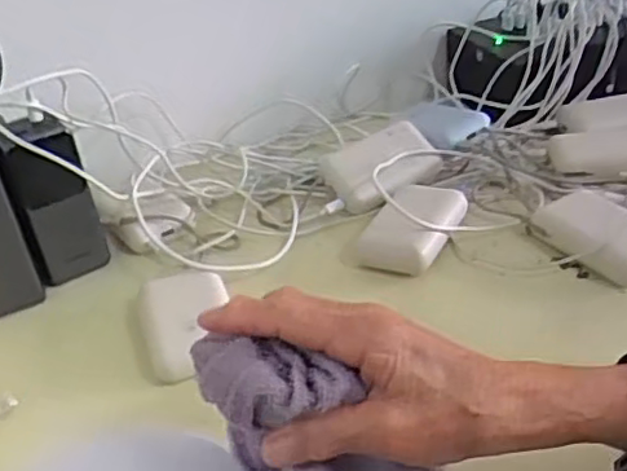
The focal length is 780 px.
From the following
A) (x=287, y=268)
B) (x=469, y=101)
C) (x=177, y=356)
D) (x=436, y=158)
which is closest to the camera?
(x=177, y=356)

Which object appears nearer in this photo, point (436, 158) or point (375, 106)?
point (436, 158)

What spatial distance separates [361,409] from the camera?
1.135 feet

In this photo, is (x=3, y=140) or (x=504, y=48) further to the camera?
(x=504, y=48)

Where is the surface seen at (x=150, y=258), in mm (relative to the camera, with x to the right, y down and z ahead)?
(-139, 19, 672)

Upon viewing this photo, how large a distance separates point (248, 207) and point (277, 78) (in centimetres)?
39.3

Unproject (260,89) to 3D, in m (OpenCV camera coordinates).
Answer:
(-0.071, -0.196, 1.054)

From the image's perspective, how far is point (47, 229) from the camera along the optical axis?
636mm

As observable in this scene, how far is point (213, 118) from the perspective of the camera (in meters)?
1.088

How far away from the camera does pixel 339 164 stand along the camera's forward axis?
680 millimetres

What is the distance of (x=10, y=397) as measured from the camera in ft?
1.779

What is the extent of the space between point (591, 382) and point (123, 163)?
19.86 inches

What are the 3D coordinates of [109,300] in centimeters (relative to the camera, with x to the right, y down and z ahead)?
(-16.2, 5.2, 62.6)

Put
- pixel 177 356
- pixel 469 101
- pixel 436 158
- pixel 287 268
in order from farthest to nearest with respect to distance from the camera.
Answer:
pixel 469 101 > pixel 436 158 > pixel 287 268 > pixel 177 356

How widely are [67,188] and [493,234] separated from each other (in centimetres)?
34.1

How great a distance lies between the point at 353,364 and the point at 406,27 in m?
0.722

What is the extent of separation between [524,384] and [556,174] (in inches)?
14.61

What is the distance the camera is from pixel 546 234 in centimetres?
60.9

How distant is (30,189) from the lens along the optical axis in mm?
611

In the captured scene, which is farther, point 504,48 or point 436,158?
point 504,48

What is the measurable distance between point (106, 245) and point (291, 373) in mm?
364

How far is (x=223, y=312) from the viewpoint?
0.370 m

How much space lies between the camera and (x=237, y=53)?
0.981 metres
